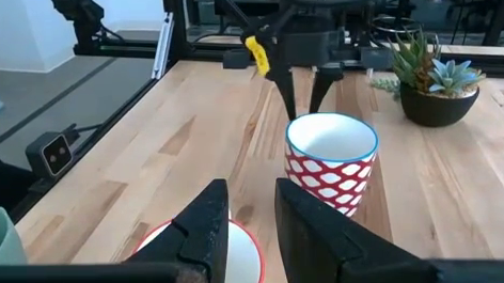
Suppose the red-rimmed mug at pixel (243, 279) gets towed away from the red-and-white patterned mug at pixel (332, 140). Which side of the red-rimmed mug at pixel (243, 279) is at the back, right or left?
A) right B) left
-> A
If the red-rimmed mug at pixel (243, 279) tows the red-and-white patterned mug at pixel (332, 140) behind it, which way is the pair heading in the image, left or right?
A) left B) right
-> A
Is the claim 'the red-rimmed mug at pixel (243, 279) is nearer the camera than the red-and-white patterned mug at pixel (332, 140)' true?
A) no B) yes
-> B
